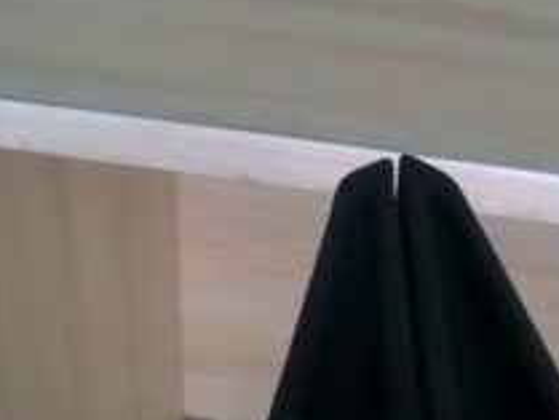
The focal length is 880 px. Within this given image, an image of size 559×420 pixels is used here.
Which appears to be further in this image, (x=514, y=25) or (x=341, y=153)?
(x=514, y=25)

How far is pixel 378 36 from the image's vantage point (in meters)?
0.332

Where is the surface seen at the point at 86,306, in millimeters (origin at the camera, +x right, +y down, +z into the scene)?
(-136, 68, 621)

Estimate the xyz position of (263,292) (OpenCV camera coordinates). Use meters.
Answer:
(-0.018, 0.088, 0.921)

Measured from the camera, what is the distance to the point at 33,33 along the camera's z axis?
316mm

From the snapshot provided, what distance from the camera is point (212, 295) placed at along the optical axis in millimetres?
934

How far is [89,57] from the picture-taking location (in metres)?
0.303

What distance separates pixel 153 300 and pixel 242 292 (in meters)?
0.130

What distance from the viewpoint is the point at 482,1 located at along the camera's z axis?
0.367 metres

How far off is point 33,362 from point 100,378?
15.0 centimetres

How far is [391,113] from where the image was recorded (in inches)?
11.18

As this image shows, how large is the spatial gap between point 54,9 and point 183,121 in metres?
0.095

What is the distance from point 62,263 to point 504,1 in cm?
32.3

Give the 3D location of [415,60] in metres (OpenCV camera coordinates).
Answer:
(0.049, -0.055, 0.319)

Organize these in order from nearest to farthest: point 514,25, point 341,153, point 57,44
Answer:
point 341,153 < point 57,44 < point 514,25

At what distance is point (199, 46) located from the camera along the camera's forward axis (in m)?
0.316

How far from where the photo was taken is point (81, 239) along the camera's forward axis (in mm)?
587

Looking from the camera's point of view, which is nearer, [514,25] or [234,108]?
[234,108]

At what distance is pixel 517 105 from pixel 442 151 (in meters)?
0.046

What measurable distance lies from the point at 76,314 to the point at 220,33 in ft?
1.064

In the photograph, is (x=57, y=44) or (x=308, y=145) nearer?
(x=308, y=145)

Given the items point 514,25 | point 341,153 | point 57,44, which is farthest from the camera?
point 514,25

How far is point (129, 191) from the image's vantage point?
0.694 metres
